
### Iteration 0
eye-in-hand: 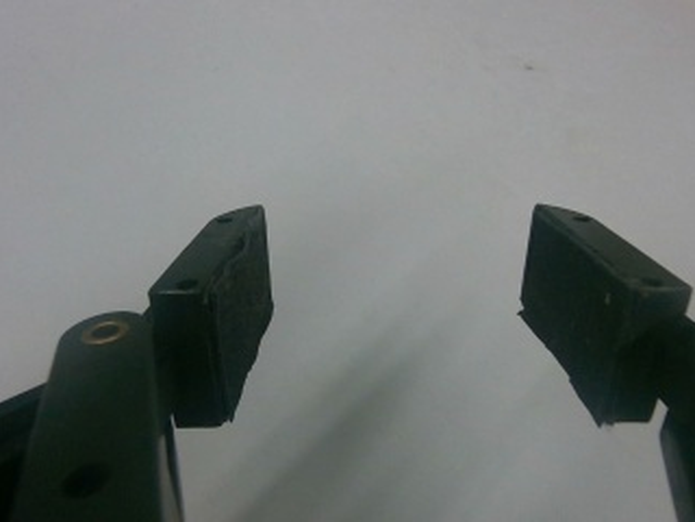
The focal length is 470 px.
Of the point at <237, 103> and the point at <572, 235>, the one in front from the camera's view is the point at <572, 235>.
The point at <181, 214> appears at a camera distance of 6.4 inches.
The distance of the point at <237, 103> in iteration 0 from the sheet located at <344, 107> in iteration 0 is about 1.7 inches.
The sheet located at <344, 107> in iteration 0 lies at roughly 7.6 inches from the camera.

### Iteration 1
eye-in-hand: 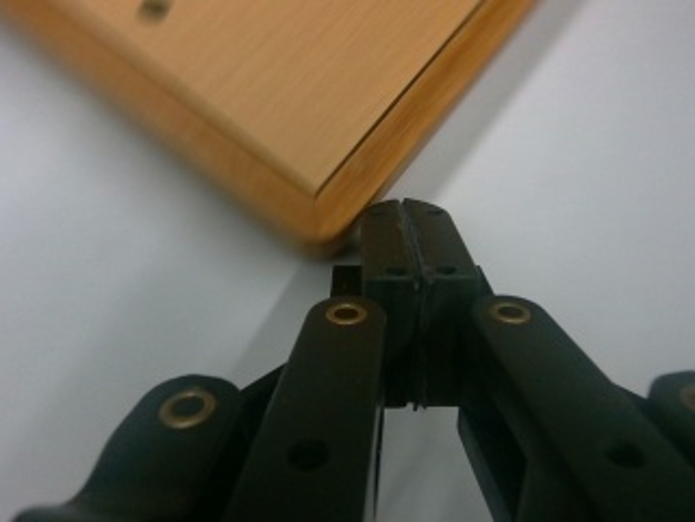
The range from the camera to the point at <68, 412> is 4.6 inches.
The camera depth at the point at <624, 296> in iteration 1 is 5.2 inches.
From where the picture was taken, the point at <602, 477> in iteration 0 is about 5.1 inches away.
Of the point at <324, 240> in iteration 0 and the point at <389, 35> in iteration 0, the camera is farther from the point at <389, 35> in iteration 0.
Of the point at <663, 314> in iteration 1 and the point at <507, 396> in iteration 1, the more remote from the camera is the point at <663, 314> in iteration 1.
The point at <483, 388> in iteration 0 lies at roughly 5.6 inches from the camera.
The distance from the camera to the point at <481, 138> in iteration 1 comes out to 5.5 inches.
